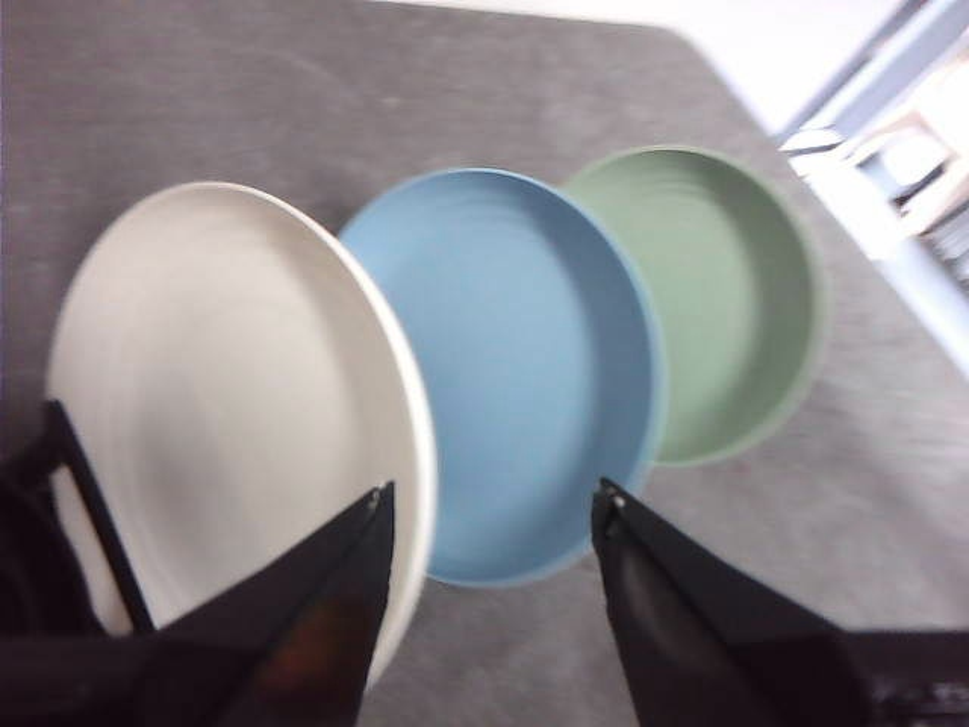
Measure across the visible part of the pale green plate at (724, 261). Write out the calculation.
Actual size ≈ 18.1 cm
Opposite edges: (663, 147), (763, 436)
Apparent size = √((763 - 663)² + (436 - 147)²) = 306 px
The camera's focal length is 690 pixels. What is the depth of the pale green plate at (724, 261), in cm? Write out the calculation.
Depth = focal length × actual size / apparent size = 690 × 18.1 / 306 = 40.8 cm
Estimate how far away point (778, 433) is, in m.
0.586
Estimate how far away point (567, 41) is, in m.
0.774
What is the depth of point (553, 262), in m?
0.331
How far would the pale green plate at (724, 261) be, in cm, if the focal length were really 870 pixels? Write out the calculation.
Depth = focal length × actual size / apparent size = 870 × 18.1 / 306 = 51.5 cm
